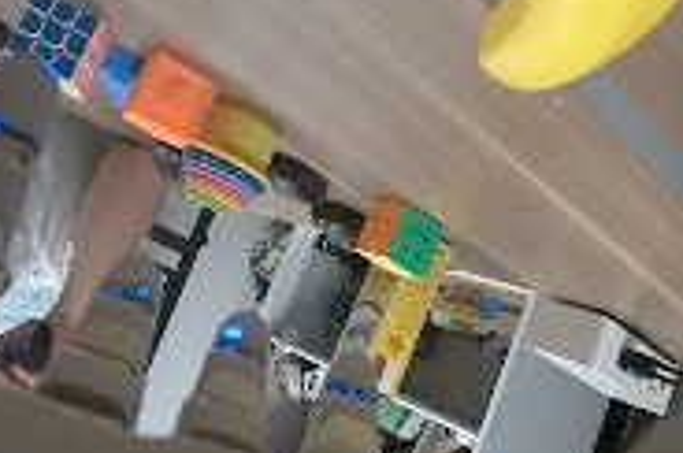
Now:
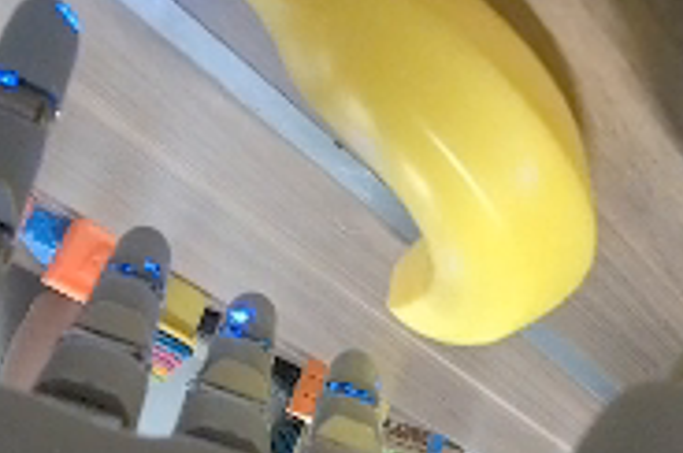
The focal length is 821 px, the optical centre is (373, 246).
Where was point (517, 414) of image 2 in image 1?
[590, 228]
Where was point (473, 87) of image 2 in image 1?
out of view
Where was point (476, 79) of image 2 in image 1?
out of view
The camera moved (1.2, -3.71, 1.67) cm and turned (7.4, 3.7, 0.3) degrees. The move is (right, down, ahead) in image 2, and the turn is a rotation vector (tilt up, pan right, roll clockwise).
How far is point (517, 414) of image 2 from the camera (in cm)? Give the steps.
In image 1: (590, 228)
Lens distortion: small, but non-square pixels can throw off triangulation
Depth by eye ≈ 47.5 cm
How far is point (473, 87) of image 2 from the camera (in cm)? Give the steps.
In image 1: out of view, so can't triangulate
Depth by eye ≈ 13.5 cm
